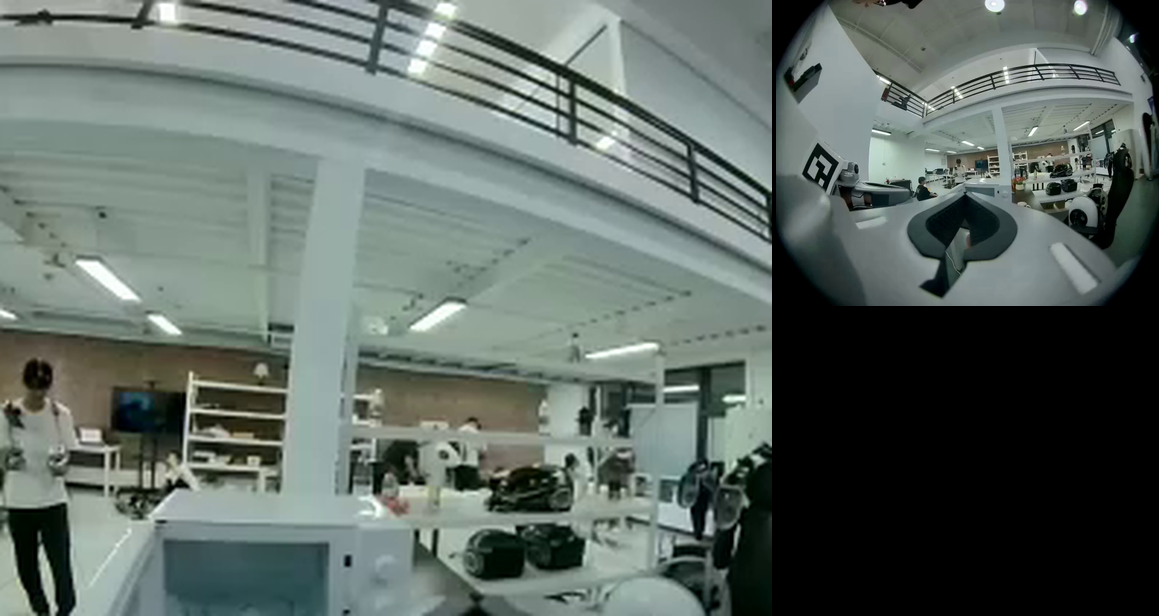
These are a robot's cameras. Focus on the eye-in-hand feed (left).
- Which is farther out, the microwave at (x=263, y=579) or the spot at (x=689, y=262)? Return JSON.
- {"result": "spot at (x=689, y=262)"}
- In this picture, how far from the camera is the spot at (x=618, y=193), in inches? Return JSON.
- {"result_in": 90.5}
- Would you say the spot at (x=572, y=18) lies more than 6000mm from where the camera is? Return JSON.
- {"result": false}
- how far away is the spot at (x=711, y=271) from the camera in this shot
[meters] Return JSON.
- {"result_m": 2.556}
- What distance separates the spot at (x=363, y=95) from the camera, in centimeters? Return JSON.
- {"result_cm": 196.8}
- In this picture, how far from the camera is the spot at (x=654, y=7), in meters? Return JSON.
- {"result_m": 3.246}
